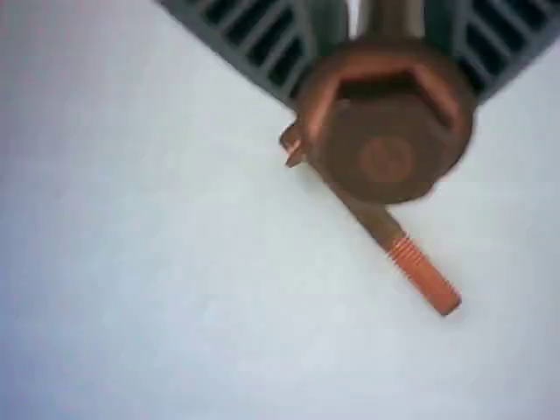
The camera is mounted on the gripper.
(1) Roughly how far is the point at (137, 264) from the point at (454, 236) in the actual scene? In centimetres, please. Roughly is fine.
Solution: Roughly 23 centimetres
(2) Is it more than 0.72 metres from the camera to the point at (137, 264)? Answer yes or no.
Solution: No
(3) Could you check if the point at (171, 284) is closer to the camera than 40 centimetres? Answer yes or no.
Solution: Yes
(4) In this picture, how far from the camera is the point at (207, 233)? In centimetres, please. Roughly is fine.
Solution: Roughly 29 centimetres
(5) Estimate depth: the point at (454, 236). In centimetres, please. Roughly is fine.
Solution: Roughly 28 centimetres
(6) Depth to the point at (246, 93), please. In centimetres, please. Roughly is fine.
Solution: Roughly 29 centimetres
